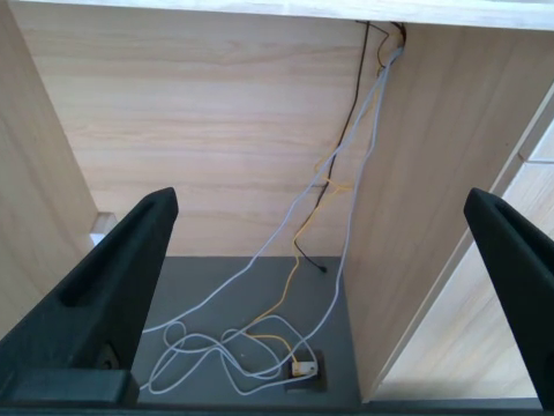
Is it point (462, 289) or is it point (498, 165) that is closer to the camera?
point (498, 165)

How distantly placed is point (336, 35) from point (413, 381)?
72.3 centimetres

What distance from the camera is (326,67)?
816mm

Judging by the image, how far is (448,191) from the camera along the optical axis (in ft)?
1.81

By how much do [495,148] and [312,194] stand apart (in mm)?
643

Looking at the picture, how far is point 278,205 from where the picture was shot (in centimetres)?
109.3

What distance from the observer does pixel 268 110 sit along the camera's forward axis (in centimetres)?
88.8

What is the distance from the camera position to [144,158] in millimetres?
987

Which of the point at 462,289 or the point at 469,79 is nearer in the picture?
the point at 469,79

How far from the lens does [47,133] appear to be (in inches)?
34.11

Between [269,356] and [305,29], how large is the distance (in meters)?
0.79

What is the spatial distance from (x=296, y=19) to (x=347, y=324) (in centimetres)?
78.6

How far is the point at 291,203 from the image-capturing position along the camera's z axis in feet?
3.58

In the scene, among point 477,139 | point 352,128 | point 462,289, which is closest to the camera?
point 477,139

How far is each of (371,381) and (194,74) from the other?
2.574 feet

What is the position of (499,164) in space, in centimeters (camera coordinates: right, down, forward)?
(24.9, -4.8, 43.2)

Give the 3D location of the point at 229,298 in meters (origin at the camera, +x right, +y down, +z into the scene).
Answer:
(-0.138, 0.267, 1.149)

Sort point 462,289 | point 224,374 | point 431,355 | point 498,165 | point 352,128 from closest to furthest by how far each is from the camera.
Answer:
point 498,165
point 462,289
point 431,355
point 352,128
point 224,374

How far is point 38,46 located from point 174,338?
2.442 ft

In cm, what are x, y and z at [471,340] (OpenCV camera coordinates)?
(33.4, 22.8, 65.7)

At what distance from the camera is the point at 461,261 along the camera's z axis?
512 mm

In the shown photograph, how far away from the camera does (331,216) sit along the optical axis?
3.692 ft

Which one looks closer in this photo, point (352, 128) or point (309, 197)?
point (352, 128)
